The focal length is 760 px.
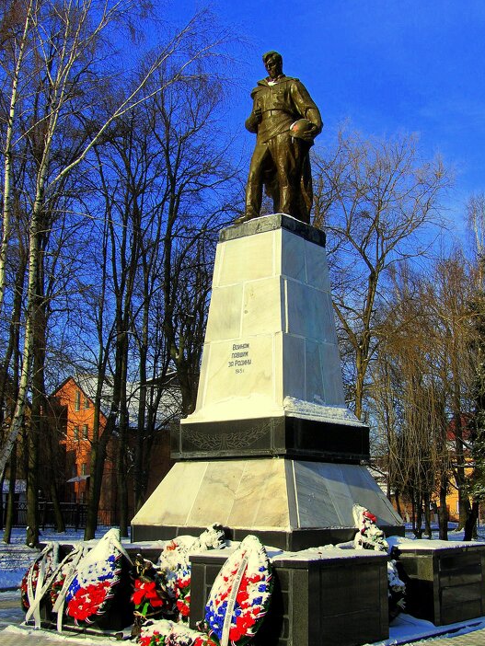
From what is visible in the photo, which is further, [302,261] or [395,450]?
[395,450]

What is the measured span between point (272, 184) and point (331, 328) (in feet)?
7.53

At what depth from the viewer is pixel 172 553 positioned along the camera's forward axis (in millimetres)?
7569

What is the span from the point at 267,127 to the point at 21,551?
47.7ft

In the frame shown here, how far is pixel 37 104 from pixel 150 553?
12.7m

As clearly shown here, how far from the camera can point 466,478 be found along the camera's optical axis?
2562cm

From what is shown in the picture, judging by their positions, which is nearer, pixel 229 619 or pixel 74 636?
pixel 229 619

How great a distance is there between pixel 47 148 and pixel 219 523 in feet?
30.2

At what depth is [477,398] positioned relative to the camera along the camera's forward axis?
2362 centimetres

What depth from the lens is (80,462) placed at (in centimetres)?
4934

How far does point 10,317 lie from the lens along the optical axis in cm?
1911

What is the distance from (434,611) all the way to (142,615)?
300 cm

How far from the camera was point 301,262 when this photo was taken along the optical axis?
9608 mm

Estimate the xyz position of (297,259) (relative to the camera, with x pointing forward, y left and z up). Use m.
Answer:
(9.55, -0.69, 0.80)

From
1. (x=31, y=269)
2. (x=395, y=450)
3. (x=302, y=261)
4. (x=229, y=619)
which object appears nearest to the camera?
(x=229, y=619)

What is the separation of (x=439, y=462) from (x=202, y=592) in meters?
15.7

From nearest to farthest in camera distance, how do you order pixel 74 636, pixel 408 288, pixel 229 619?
pixel 229 619
pixel 74 636
pixel 408 288

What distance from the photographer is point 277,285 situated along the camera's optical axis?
908 cm

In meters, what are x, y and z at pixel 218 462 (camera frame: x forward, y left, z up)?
(8.57, 0.27, -1.56)

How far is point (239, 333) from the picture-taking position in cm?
922

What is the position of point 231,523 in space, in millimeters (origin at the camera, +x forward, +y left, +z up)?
(7741, 112, -2029)

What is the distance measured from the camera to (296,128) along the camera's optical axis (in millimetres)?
9991

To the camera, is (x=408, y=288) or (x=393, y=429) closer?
(x=393, y=429)
